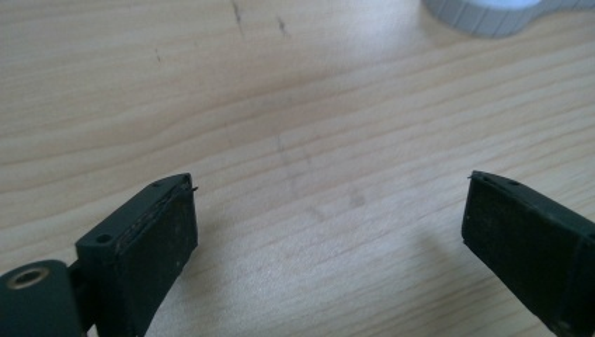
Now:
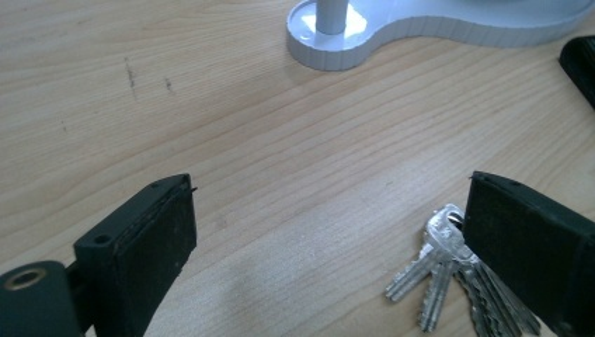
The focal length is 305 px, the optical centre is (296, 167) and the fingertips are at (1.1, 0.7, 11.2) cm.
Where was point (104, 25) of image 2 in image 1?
out of view
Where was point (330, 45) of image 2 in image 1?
[491, 3]
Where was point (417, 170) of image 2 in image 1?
out of view
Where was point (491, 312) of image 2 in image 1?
out of view
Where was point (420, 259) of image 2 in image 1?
out of view
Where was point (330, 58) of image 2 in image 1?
[488, 18]
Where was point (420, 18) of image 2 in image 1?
out of view
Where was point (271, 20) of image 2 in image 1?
out of view
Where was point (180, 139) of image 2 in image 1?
[299, 89]
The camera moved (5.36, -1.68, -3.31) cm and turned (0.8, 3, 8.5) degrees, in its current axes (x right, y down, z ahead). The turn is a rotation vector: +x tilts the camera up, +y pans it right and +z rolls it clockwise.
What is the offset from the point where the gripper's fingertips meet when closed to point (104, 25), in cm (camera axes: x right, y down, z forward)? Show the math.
In image 1: out of view, so can't triangulate
Depth by eye ≈ 21.7 cm
Right of the camera ≈ -13.8 cm
Down from the camera ≈ -10.2 cm
Offset = (right, down, depth) - fingertips = (-13.8, -10.2, 21.7) - (1.1, 0.7, 11.2) = (-14.9, -10.9, 10.5) cm
Between the fingers? no
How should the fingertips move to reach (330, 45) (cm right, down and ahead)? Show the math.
In image 1: (491, 3)
Lens distortion: small
Corrected for the turn = (491, 3) rotated by (-0.8, -3, -8.5) degrees = (443, -12)
Shift in x = 443 - 330 = 113 px
Pixels from centre = 443 - 296 = 147 px
Depth = (focal length × move right - pixels from centre × move ahead) / shift = (305 × 5.36 - 147 × (-3.31)) / 113 = (1634.8 - (-486.57)) / 113 = 2121.37 / 113 = 18.8 cm
Right of the camera = (x - centre x) × depth / focal length = (330 - 296) × 18.8 / 305 = 2.1 cm
Down from the camera = (y - centre y) × depth / focal length = (45 - 167) × 18.8 / 305 = -7.5 cm
Offset = (right, down, depth) - fingertips = (2.1, -7.5, 18.8) - (1.1, 0.7, 11.2) = (1.0, -8.2, 7.6) cm
Between the fingers? no
